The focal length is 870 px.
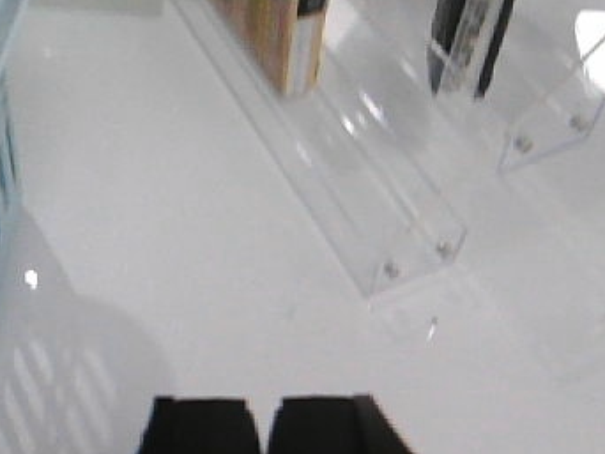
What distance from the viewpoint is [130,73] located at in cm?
52.3

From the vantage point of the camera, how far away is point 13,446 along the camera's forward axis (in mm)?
381

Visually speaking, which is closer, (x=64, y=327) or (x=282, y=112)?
(x=64, y=327)

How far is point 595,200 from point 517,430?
0.499 feet

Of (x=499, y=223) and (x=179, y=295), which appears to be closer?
(x=179, y=295)

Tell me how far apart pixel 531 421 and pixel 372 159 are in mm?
168

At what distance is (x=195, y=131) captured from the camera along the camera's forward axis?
0.501 m

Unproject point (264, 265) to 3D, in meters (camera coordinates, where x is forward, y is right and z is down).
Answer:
(0.450, -0.020, 0.020)

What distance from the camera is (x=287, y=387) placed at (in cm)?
41.1

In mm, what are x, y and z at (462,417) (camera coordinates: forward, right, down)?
(411, 74, 89)

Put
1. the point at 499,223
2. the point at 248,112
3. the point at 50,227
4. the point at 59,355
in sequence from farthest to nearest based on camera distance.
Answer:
1. the point at 248,112
2. the point at 499,223
3. the point at 50,227
4. the point at 59,355

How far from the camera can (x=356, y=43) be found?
556 mm

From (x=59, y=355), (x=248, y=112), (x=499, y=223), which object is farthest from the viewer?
(x=248, y=112)

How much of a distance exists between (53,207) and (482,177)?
23.8 cm

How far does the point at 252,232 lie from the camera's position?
1.517 ft

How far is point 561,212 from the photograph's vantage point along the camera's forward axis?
1.604ft

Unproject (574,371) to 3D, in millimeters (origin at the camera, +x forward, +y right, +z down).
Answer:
(431, 130, 70)

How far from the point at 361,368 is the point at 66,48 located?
27.3 cm

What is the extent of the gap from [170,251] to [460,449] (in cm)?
17.2

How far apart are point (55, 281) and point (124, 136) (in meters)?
0.102

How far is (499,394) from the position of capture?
1.377 feet

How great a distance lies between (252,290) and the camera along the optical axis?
441 mm

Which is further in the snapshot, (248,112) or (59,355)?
(248,112)
